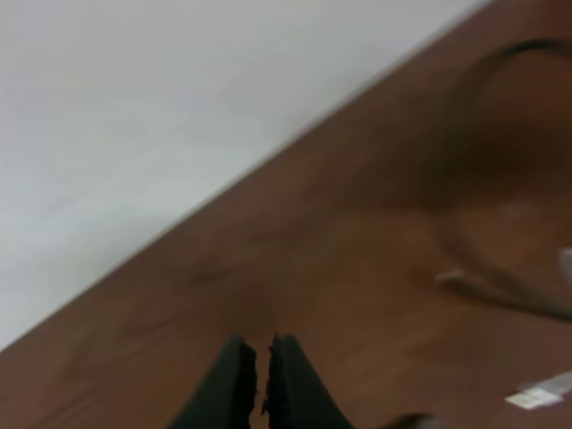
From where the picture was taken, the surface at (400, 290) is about 462 mm away.
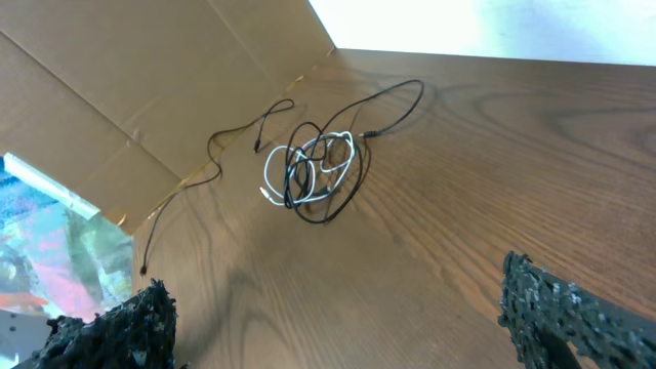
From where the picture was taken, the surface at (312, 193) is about 580 mm away.
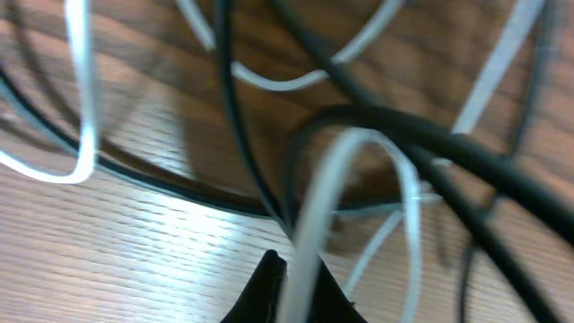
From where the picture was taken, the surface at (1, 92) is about 91 mm away.
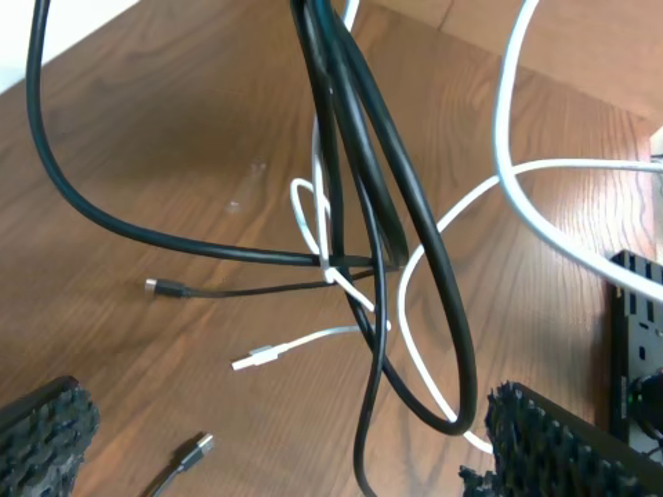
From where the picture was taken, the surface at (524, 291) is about 521 mm away.
